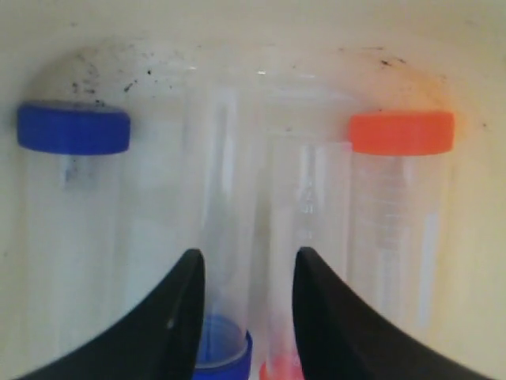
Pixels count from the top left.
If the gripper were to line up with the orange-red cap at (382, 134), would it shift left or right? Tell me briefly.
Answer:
My answer: right.
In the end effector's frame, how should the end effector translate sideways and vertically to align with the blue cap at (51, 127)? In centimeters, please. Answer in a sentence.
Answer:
The in-plane displacement from the gripper axis to the blue cap at (51, 127) amounts to 6.4 centimetres left and 4.1 centimetres up.
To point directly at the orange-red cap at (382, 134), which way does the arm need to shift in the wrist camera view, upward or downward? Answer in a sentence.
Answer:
Head up to aim at the orange-red cap at (382, 134).
